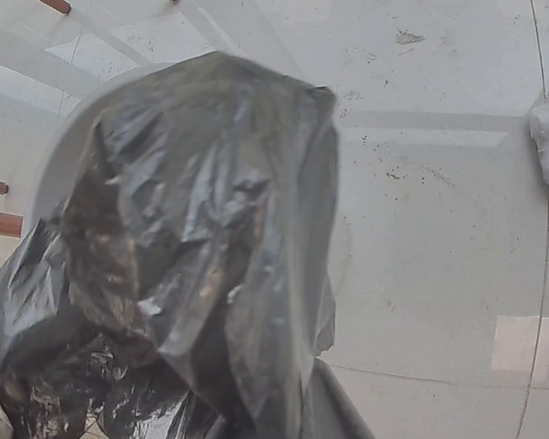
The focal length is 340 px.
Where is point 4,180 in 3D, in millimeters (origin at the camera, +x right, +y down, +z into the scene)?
(-596, -73, 636)

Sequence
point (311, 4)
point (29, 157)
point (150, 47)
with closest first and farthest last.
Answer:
point (311, 4) → point (150, 47) → point (29, 157)

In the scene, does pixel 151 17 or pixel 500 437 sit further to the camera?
pixel 151 17

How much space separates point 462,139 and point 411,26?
0.149 metres

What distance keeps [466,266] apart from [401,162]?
131 mm

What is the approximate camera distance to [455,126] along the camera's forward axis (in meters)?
0.329

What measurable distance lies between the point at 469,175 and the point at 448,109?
0.248 feet

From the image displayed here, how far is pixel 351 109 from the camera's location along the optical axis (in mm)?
374

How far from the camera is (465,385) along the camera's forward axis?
312 mm

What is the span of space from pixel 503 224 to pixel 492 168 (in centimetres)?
5.9

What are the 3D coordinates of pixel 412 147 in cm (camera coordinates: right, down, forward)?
(15.1, -7.7, 34.9)

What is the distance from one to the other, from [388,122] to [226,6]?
30.0 centimetres

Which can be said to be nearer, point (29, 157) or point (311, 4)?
point (311, 4)

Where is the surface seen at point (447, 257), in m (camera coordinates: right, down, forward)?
(0.181, 0.043, 0.333)

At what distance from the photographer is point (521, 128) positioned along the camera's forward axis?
0.992 feet

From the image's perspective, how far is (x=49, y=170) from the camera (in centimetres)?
22.7

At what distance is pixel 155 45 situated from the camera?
1.623ft

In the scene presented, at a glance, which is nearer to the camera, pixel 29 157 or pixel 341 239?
pixel 341 239

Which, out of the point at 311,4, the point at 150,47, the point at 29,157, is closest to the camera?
the point at 311,4

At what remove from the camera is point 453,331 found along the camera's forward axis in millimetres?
324

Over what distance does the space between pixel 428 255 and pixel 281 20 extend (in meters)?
0.349

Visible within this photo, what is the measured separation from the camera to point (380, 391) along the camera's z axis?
34.6 cm

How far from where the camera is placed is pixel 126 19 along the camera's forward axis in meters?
0.529
